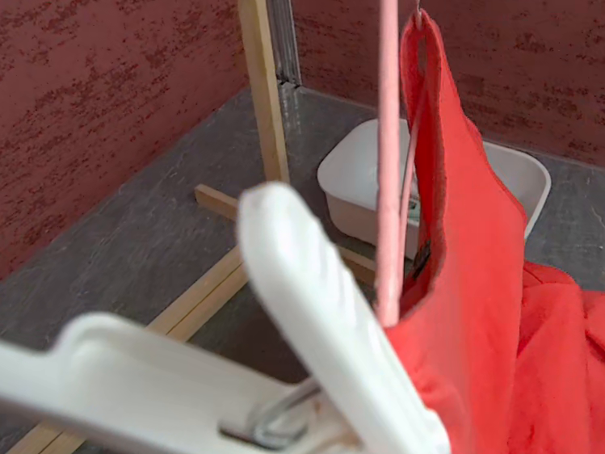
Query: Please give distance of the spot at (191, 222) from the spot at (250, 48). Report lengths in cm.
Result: about 25.3 cm
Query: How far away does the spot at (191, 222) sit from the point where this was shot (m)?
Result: about 0.686 m
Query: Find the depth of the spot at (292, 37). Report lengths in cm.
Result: about 94.0 cm
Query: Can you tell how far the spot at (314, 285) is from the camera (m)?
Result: about 0.055 m
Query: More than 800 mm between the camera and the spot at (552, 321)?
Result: nope
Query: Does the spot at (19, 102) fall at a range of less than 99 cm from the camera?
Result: yep
